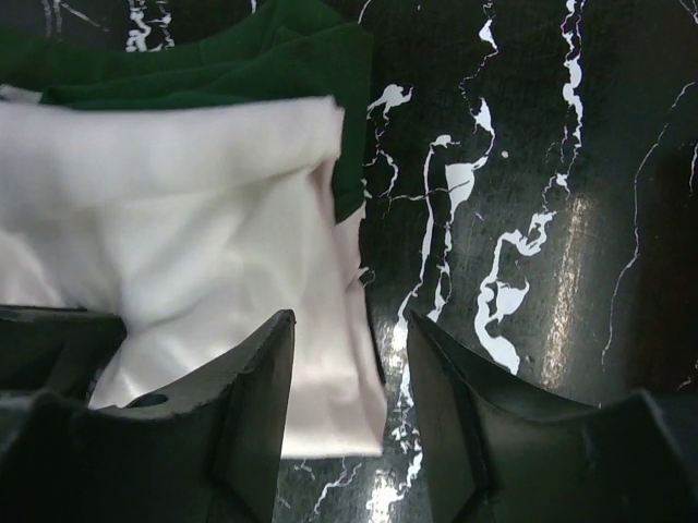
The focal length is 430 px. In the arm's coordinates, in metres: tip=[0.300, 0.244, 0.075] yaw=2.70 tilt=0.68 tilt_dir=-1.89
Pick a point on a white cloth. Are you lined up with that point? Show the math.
White cloth: at (180, 222)
Spot straight below the gripper: (361, 283)
Gap right in the picture ≈ -0.072 m
Gap up in the picture ≈ 0.031 m
Picture right, in the arm's axes = (cos(yaw), sin(yaw)) = (cos(2.70), sin(2.70)) = (-0.904, 0.427)
Picture up, in the arm's axes = (-sin(yaw), cos(yaw)) = (-0.427, -0.904)
Move = gap right · picture right + gap up · picture up = -0.072 · (-0.904, 0.427) + 0.031 · (-0.427, -0.904) = (0.052, -0.059) m
New position = tip + move = (0.300, 0.244) + (0.052, -0.059) = (0.352, 0.185) m
Distance to move = √(0.052² + (-0.059)²) = 0.079 m
Lined up (within 0.02 m)? 0.079 ≥ 0.02, so no
